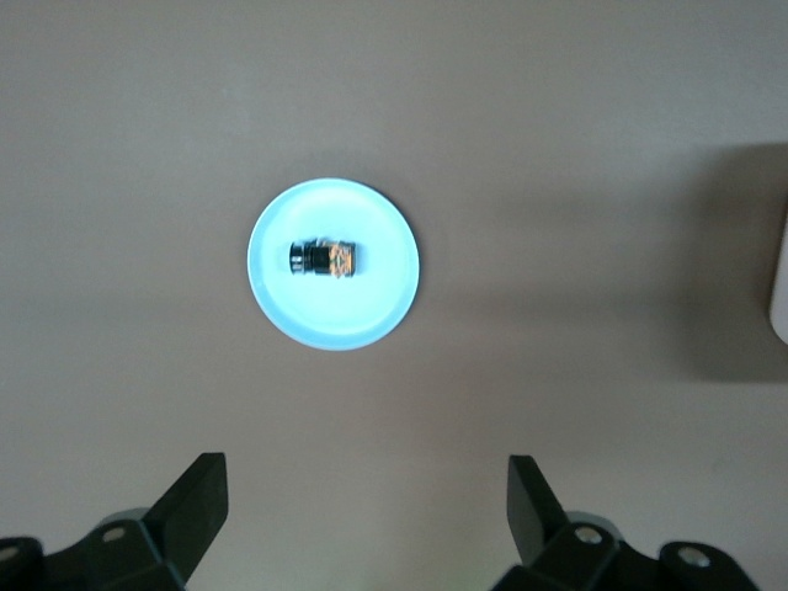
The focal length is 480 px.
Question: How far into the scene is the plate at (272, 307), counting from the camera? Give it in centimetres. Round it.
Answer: Estimated at 53 cm.

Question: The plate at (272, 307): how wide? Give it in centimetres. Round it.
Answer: Best guess: 19 cm.

